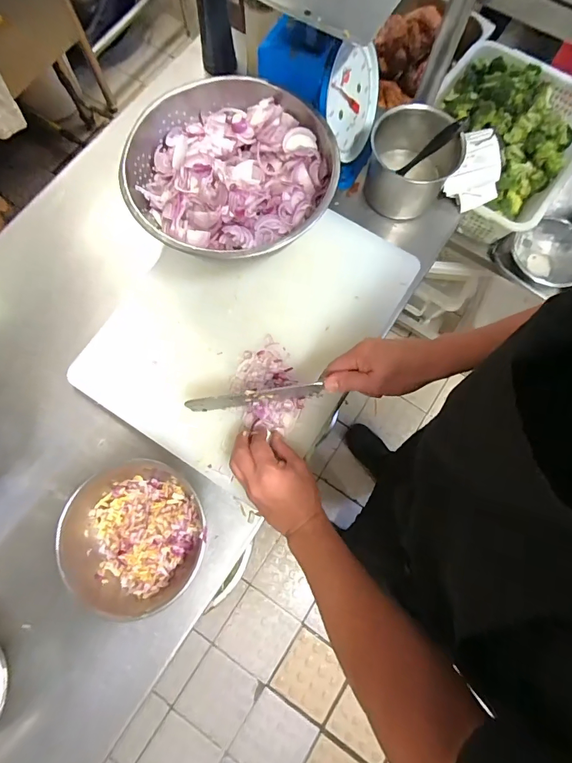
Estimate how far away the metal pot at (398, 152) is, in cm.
62.2
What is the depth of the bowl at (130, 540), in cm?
49.4
